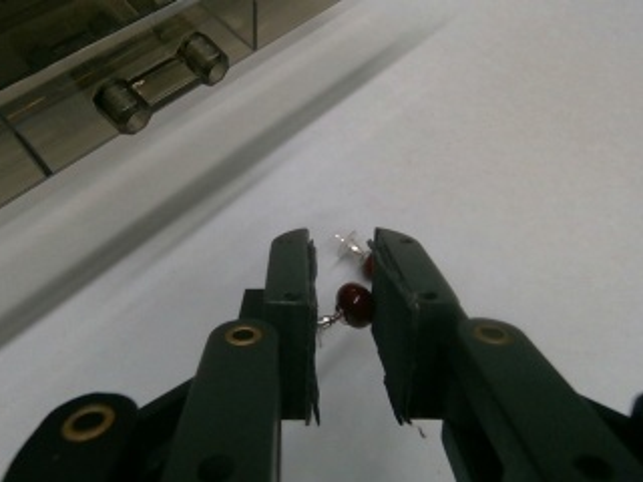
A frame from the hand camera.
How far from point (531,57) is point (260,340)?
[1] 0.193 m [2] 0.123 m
[1] 0.193 m
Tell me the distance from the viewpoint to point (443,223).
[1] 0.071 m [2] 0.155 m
[2] 0.155 m
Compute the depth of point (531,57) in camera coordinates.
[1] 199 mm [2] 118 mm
[1] 199 mm
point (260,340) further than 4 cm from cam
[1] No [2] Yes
[2] Yes
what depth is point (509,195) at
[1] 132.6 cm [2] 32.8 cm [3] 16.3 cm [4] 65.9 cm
[3] 16.3 cm
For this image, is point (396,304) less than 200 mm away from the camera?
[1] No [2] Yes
[2] Yes
